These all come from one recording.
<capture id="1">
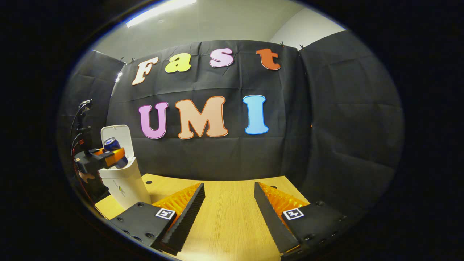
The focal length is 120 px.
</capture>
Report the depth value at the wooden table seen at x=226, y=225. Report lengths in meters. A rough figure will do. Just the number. 0.40
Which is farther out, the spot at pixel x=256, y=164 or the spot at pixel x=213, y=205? spot at pixel x=256, y=164
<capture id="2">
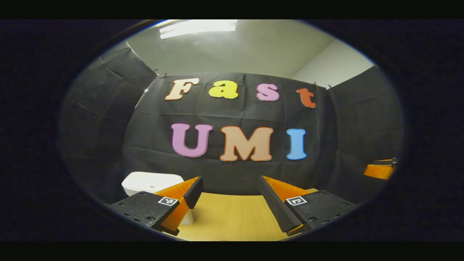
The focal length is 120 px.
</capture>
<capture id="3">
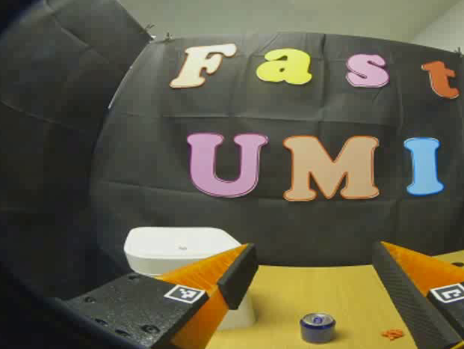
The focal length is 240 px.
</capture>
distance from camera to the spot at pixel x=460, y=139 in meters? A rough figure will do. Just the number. 0.58
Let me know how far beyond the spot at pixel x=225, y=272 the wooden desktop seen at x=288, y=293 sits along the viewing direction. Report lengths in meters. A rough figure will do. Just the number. 0.48
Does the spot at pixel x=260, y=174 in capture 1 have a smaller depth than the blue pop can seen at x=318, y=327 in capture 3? Nope.
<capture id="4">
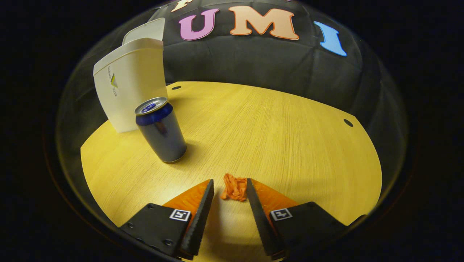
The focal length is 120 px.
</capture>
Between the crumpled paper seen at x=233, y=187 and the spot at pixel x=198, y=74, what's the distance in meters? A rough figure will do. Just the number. 0.81
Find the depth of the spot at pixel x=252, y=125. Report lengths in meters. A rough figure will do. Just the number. 0.27
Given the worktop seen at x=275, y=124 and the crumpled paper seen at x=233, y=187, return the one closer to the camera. crumpled paper
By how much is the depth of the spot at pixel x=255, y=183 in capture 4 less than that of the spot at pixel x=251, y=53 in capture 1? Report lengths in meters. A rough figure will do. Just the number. 0.61
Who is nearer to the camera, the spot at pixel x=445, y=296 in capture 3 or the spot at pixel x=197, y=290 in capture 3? spot at pixel x=445, y=296 in capture 3
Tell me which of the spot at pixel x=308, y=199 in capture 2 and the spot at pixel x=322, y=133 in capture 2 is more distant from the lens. spot at pixel x=322, y=133 in capture 2
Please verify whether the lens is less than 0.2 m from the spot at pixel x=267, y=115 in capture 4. Nope.
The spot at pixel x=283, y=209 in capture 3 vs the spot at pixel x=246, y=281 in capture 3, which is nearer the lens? spot at pixel x=246, y=281 in capture 3
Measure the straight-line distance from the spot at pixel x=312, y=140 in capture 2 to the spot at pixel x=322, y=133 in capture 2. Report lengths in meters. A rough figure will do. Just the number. 0.12
